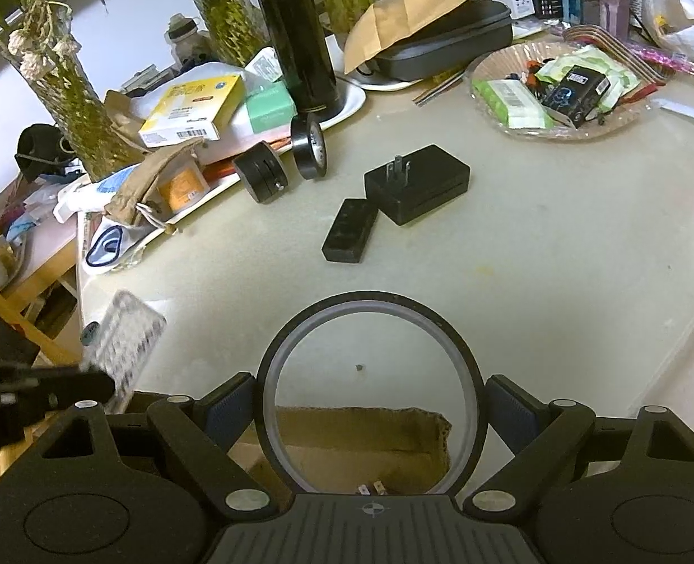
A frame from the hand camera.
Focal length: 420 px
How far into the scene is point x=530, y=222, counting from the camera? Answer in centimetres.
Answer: 34.1 cm
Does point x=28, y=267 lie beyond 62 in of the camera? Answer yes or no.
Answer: no
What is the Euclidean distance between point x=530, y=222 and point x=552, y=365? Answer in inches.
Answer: 5.4 in
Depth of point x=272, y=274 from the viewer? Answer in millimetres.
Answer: 383 mm
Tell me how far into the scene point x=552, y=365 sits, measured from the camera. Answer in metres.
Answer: 0.262 m
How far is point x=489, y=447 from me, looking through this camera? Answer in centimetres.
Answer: 23.0 cm
